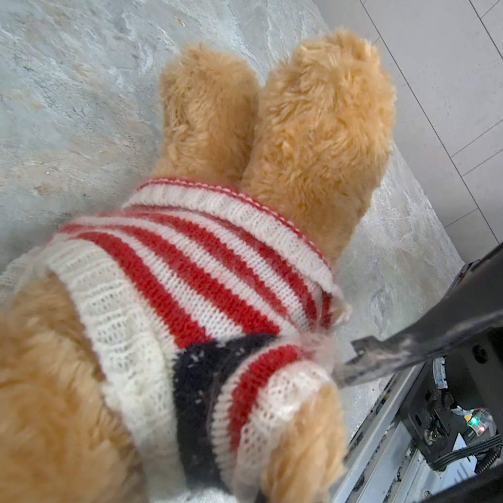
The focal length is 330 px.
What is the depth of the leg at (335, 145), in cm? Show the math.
Actual size ~ 6.2 cm
Endpoints: (259, 108), (384, 169)
Size in pixels = sqrt((384 - 259)**2 + (169 - 108)**2) = 139 px
Depth = focal length * actual size / size in pixels = 330 * 6.2 / 139 = 14.7 cm
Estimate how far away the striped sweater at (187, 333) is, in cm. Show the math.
Actual size ~ 8.5 cm
Endpoints: (107, 401), (304, 236)
Size in pixels = sqrt((304 - 107)**2 + (401 - 236)**2) = 257 px
Depth = focal length * actual size / size in pixels = 330 * 8.5 / 257 = 10.9 cm
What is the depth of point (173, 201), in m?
0.13
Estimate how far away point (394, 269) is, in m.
0.42
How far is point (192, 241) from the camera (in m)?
0.12
